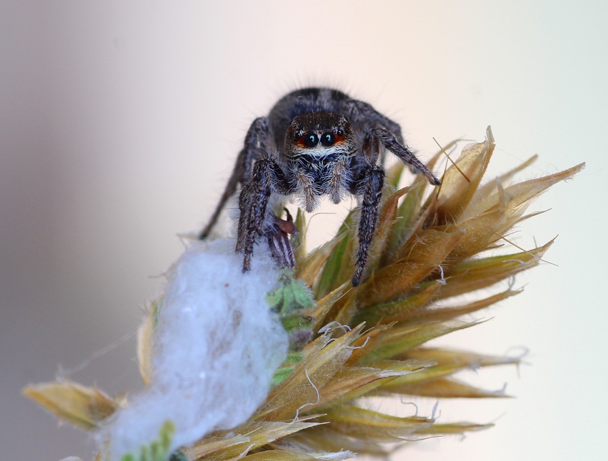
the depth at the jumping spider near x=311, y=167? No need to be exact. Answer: 36 mm
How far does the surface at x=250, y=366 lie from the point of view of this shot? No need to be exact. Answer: 29 mm
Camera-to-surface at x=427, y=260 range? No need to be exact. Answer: 33 mm
